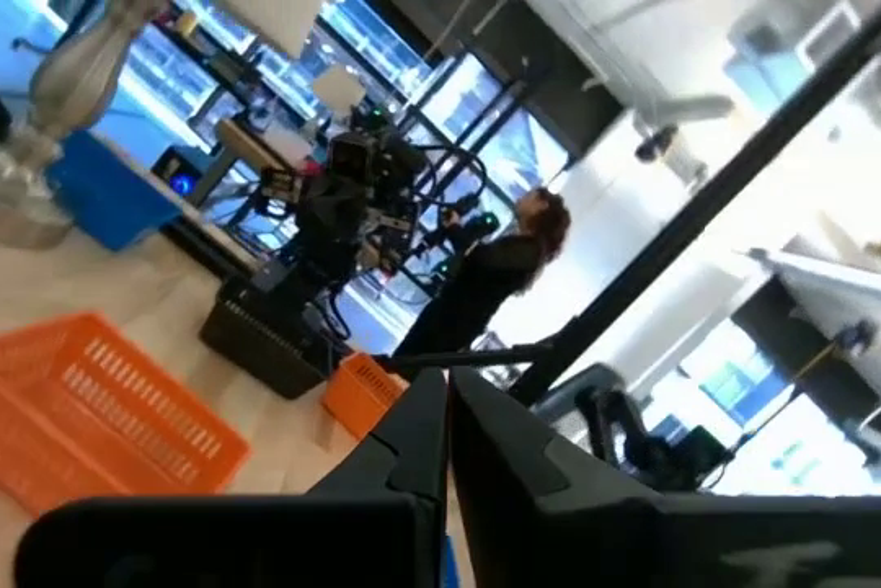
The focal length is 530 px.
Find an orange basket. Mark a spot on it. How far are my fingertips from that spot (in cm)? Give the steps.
Where the fingertips would meet: pixel (445, 392), depth ≈ 11.0 cm
Orange basket: pixel (147, 440), depth ≈ 37.3 cm
Forward = object depth - fingertip depth = 37.3 - 11.0 = 26.3 cm
Right of the fingertips ≈ -18.7 cm
Down from the fingertips ≈ 8.0 cm
Total distance = √(forward² + right² + down²) = √(26.3² + (-18.7)² + 8.0²) = 33.2 cm
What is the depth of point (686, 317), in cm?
374.5
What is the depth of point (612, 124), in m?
4.191
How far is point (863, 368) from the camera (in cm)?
368.4
